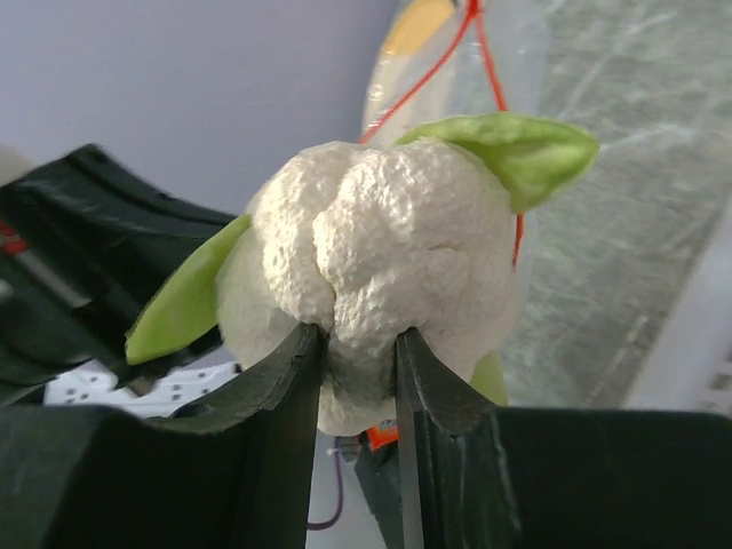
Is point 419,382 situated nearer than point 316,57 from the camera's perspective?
Yes

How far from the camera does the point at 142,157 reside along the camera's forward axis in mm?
611

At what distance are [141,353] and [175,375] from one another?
0.357 m

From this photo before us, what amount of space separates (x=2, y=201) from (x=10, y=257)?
0.020 meters

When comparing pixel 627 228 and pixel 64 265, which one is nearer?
pixel 64 265

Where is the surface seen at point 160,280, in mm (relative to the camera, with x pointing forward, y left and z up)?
(193, 92, -4)

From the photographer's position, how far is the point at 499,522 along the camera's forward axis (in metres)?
0.034

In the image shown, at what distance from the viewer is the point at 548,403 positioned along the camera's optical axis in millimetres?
310

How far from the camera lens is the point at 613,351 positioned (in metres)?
0.270

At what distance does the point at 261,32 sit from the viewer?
23.14 inches

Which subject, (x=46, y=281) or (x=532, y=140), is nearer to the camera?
(x=532, y=140)

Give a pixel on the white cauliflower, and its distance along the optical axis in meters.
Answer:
(383, 240), 0.123 meters

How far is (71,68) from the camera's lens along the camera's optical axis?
53.9 centimetres

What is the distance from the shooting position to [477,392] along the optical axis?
0.086 metres

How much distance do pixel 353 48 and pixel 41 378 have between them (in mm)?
575

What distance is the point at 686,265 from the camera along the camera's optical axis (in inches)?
9.37

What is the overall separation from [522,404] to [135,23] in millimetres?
602

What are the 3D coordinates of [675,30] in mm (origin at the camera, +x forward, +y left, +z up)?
(257, -174, 140)
